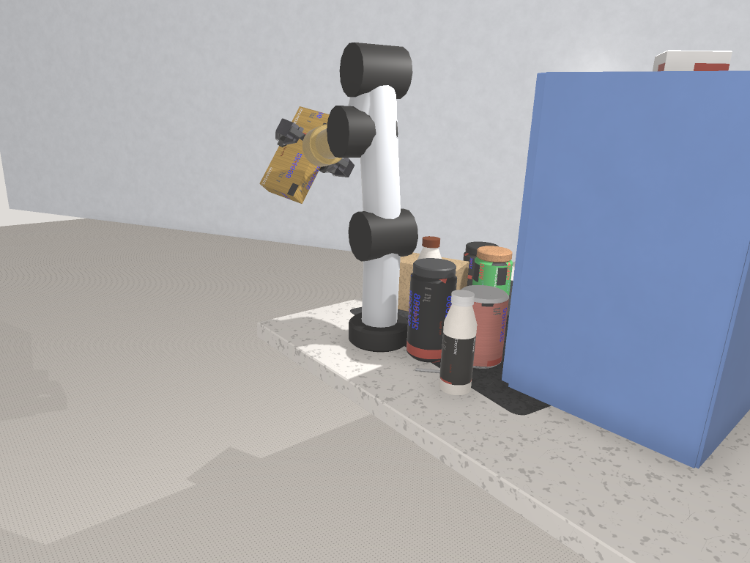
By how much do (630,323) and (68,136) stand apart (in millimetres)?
4816

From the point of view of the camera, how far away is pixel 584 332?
2.296 feet

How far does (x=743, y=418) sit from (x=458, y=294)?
0.405 m

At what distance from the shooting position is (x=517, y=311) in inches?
30.14

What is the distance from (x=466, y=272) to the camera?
1.064 m

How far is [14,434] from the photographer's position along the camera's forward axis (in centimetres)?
173.4

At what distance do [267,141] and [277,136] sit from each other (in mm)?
3026

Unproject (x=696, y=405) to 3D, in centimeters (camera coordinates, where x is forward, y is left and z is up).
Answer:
(61.8, -35.0, -13.5)

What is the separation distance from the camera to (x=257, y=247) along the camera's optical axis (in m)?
3.953

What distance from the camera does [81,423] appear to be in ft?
5.920

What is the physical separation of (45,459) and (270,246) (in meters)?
2.486

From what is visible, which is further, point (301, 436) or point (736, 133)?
point (301, 436)

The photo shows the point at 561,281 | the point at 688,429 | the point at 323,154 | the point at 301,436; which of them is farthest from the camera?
the point at 301,436

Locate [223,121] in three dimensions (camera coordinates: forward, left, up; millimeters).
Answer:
(3987, 1065, 1122)

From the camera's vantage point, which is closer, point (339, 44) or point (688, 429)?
point (688, 429)

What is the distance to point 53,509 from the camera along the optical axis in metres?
1.434

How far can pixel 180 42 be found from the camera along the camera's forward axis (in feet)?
12.876
